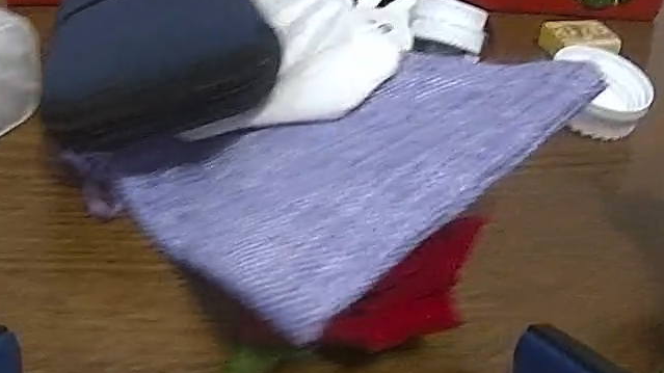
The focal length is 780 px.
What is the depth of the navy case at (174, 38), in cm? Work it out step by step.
Actual size: about 6.5 cm
Edges: (44, 78), (258, 14)
Size in the image = sqrt((258 - 44)^2 + (78 - 14)^2) = 223 px
Depth = focal length * actual size / size in the image = 780 * 6.5 / 223 = 22.7 cm
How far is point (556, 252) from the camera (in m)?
0.216
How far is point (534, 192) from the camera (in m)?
0.240
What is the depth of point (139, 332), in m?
0.185
